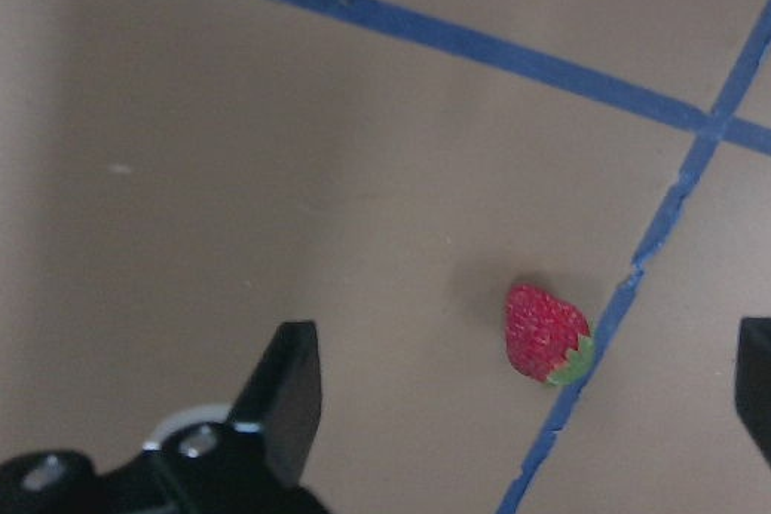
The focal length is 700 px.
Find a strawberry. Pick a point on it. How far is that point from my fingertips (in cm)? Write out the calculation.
Where the fingertips would meet: at (525, 338), depth ~ 15.9 cm
Strawberry: at (550, 346), depth ~ 24.7 cm
Ahead = object depth - fingertip depth = 24.7 - 15.9 = 8.8 cm
Right of the fingertips ~ 1.5 cm
Down from the fingertips ~ 2.4 cm
Total distance = sqrt(ahead**2 + right**2 + down**2) = sqrt(8.8**2 + 1.5**2 + 2.4**2) = 9.2 cm
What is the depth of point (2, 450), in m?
0.251
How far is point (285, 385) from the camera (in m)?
0.120
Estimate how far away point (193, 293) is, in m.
0.241
